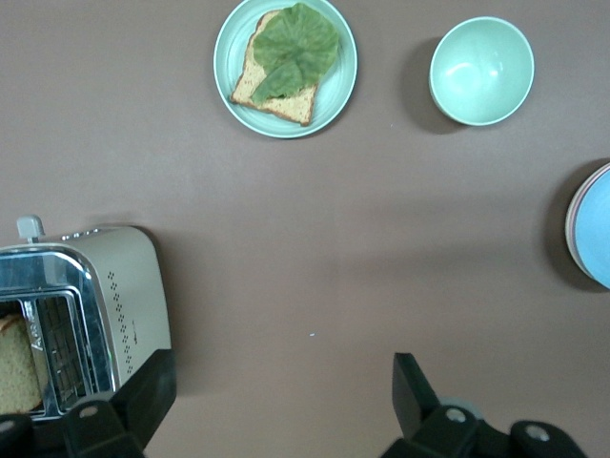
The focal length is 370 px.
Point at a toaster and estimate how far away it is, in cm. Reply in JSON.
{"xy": [86, 288], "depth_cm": 40.2}
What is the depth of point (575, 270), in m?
0.57
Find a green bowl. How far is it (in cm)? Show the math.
Location: (481, 67)
Edge pixels: (431, 66), (532, 76)
Size in pixels = √((532 − 431)² + (76 − 66)²) = 101 px
True size ≈ 13.2 cm
Depth = focal length × true size ÷ size in pixels = 370 × 13.2 ÷ 101 = 48.4 cm
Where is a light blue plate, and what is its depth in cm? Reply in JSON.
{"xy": [337, 83], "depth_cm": 52.9}
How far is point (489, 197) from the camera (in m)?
0.56
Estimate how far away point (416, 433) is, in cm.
9.9
